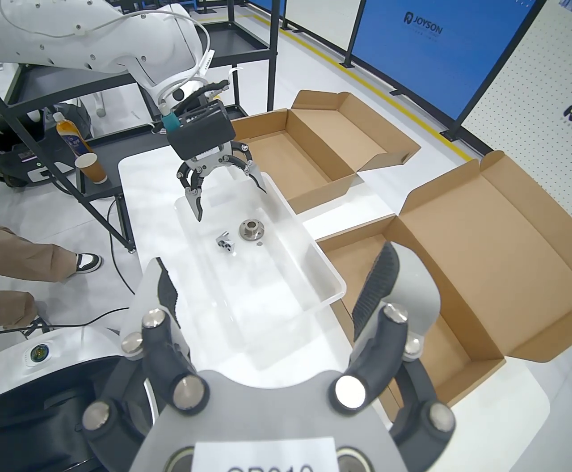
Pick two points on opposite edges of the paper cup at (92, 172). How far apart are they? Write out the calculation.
Actual span ~ 11.1 cm
Opposite edges: (83, 154), (98, 183)
Apparent span = sqrt((98 - 83)**2 + (183 - 154)**2) = 33 px
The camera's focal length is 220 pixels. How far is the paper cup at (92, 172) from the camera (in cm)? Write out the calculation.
Distance from the camera = focal length * actual span / apparent span = 220 * 11.1 / 33 = 74.0 cm
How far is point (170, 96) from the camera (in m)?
0.271
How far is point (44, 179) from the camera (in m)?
1.182
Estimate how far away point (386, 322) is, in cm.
7.4
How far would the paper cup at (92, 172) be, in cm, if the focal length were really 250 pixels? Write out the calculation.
Distance from the camera = focal length * actual span / apparent span = 250 * 11.1 / 33 = 84.1 cm
